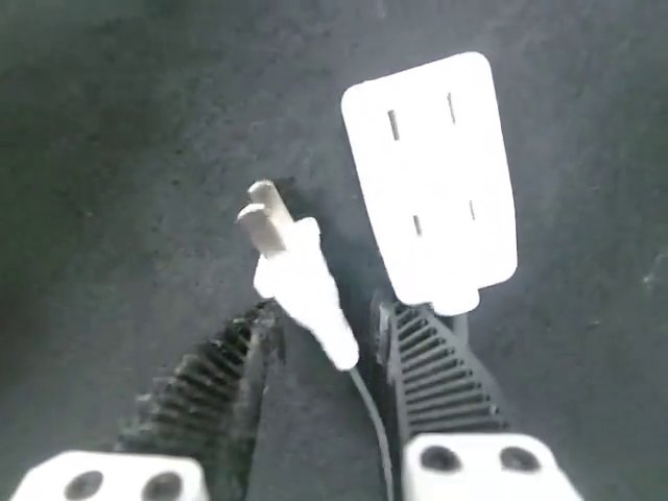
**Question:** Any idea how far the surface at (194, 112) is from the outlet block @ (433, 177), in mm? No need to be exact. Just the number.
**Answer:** 59

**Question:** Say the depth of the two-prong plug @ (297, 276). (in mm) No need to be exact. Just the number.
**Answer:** 112

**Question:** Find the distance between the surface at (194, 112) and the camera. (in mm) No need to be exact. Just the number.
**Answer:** 114

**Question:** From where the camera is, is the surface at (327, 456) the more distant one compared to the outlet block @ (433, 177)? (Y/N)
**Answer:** Y

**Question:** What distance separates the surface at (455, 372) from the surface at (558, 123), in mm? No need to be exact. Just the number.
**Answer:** 67

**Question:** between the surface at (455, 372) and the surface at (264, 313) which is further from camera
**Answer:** surface at (264, 313)

